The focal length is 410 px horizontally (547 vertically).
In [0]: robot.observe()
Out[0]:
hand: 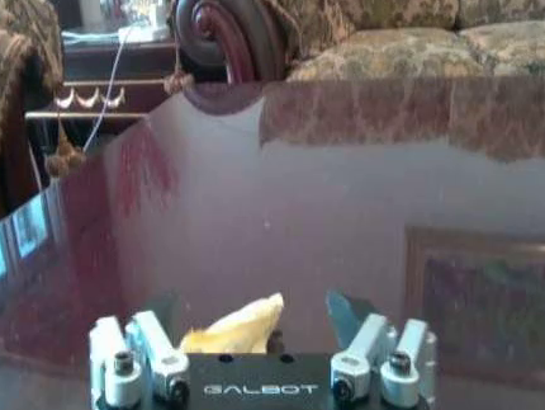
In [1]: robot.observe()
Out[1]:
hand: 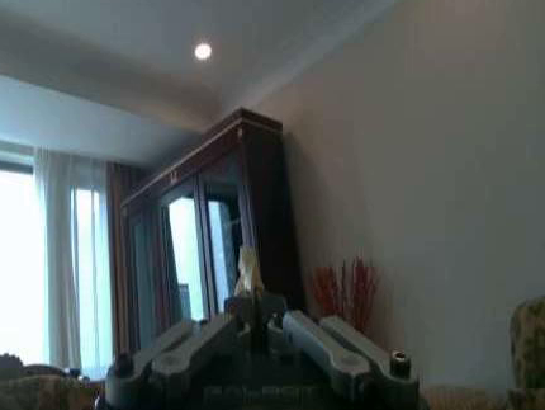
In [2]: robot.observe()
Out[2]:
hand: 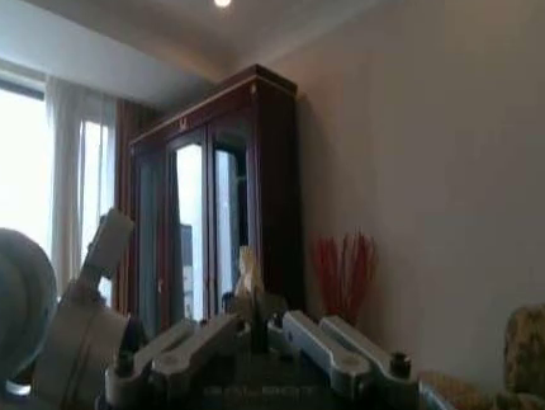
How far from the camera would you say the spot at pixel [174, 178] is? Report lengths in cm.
311.7

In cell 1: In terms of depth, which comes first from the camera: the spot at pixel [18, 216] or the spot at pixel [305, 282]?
spot at pixel [305, 282]

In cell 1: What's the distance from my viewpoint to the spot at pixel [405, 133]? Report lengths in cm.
241.0

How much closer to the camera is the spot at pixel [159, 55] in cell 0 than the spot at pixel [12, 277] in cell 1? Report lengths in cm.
179.1

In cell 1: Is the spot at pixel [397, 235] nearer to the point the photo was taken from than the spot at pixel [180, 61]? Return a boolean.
True

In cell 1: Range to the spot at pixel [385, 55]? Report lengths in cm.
251.0

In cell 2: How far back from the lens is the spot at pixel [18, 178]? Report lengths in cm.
314.8

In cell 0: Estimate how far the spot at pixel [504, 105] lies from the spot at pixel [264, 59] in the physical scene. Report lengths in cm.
71.7

